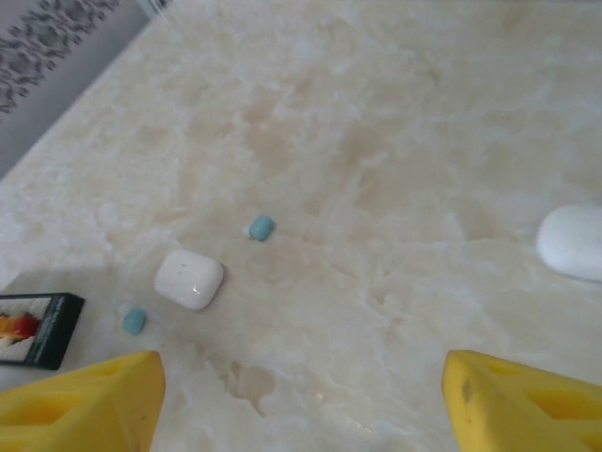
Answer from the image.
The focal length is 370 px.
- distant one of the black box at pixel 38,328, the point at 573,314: the black box at pixel 38,328
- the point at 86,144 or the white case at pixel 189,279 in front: the white case at pixel 189,279
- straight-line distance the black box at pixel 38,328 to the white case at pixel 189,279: 16.4 centimetres
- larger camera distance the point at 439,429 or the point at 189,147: the point at 189,147
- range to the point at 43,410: 7.1 centimetres
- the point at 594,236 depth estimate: 20.7 centimetres
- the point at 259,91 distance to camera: 42.3 centimetres
